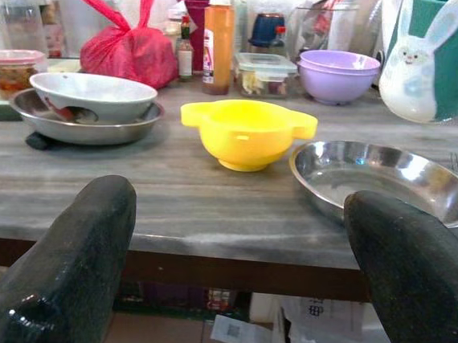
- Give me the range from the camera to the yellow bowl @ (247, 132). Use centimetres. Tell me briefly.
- Looking through the camera, the yellow bowl @ (247, 132) is about 31.6 centimetres away.
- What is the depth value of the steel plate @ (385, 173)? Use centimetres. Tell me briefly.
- The estimated depth of the steel plate @ (385, 173) from the camera is 34.7 centimetres.
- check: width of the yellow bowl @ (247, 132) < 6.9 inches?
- Yes
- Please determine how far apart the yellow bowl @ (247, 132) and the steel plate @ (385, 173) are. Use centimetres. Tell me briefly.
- Measured in 3D, the distance from the yellow bowl @ (247, 132) to the steel plate @ (385, 173) is 15.9 centimetres.
